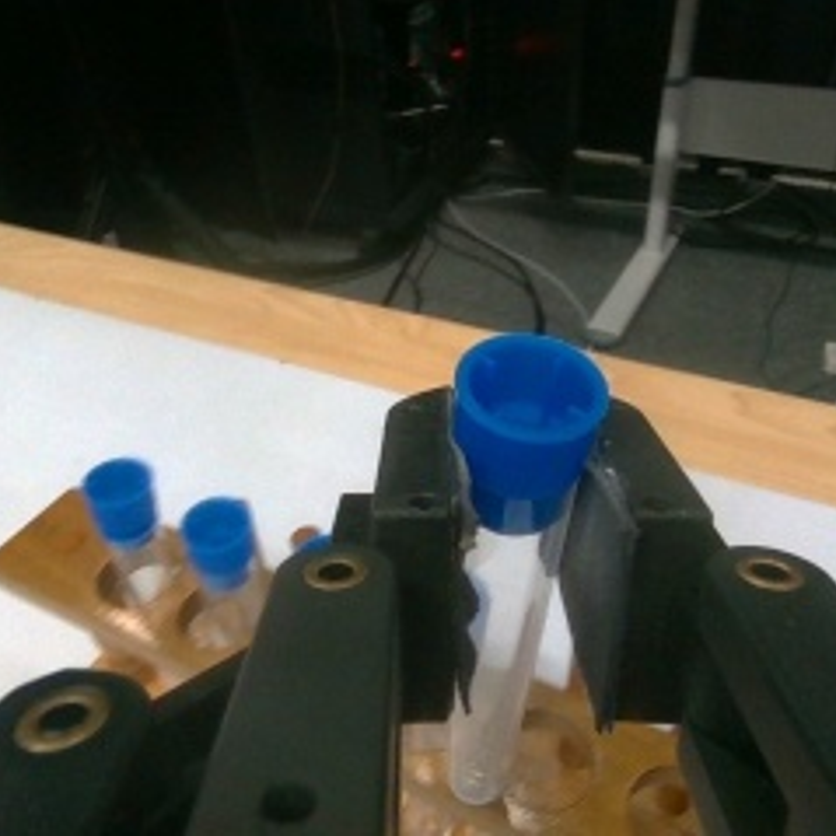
(1) With a gradient filter shading the lower part of the frame, which of the blue-capped test tube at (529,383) or the blue screw cap at (218,519) receives heavier shading?
Options: the blue screw cap | the blue-capped test tube
Solution: the blue screw cap
(2) Trimming a strip off just one side edge, which side, left or right, would you crop to cut out the blue-capped test tube but keep the blue screw cap at (218,519)?
Options: left | right
Solution: right
(3) Would pulling the blue-capped test tube toward the blue screw cap at (218,519) mean dragging it to the right in the image?
Options: no | yes
Solution: no
(4) Suppose we store range-from-camera for the blue screw cap at (218,519) and the blue-capped test tube. Which gets the maximum of the two ranges, the blue screw cap at (218,519) or the blue-capped test tube?
Options: the blue screw cap | the blue-capped test tube
Solution: the blue screw cap
(5) In a re-render with exponential distance fog, which would show weaker contrast, the blue screw cap at (218,519) or the blue-capped test tube?
Options: the blue-capped test tube | the blue screw cap
Solution: the blue screw cap
